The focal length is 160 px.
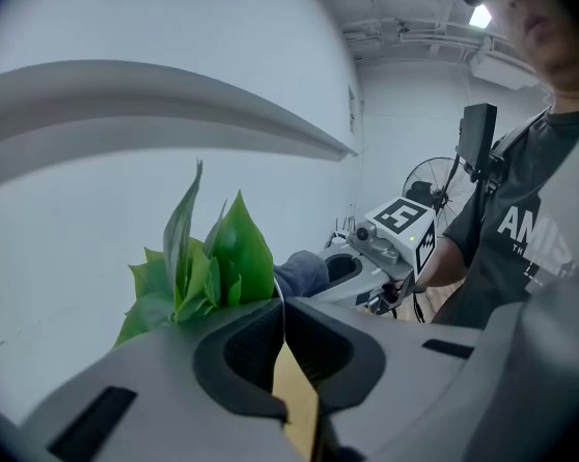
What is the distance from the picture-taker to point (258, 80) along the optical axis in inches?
14.68

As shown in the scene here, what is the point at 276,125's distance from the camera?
0.746 meters

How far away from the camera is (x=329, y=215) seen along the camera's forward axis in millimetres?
1935

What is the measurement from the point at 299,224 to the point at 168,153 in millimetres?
989

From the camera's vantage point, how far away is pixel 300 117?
0.633 m

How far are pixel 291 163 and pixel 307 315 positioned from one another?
39.22 inches

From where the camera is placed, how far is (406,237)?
0.506 ft

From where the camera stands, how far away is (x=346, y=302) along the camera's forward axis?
158mm

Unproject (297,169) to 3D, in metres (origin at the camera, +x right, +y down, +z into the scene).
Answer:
(0.057, -0.430, 1.042)

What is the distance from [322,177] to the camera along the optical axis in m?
1.495

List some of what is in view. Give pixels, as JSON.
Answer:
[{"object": "leaves", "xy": [213, 264]}]

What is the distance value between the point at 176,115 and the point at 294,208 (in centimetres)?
87.5

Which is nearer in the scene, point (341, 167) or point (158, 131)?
point (158, 131)

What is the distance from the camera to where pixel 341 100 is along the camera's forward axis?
3.889 ft

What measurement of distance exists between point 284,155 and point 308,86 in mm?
416

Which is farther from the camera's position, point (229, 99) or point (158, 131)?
point (229, 99)

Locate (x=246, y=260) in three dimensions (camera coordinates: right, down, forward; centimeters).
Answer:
(-3.1, 2.2, 11.0)

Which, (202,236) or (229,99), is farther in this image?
(202,236)
